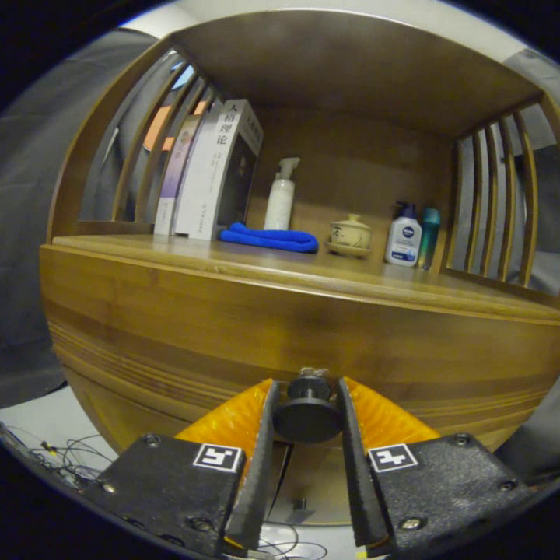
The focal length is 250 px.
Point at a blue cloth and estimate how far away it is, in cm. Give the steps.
Pixel: (299, 242)
Endpoints: (222, 231), (318, 244)
Size in the image = √((318 - 222)² + (244 - 231)²) = 97 px
True size ≈ 13.6 cm
Depth = focal length · true size / size in the image = 250 · 13.6 / 97 = 35.1 cm
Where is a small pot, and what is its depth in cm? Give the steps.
Pixel: (348, 232)
Endpoints: (331, 228), (370, 232)
Size in the image = √((370 - 331)² + (232 - 228)²) = 39 px
True size ≈ 6.5 cm
Depth = focal length · true size / size in the image = 250 · 6.5 / 39 = 41.7 cm
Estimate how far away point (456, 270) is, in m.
0.413
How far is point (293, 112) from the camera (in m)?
0.414
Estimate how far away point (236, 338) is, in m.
0.133
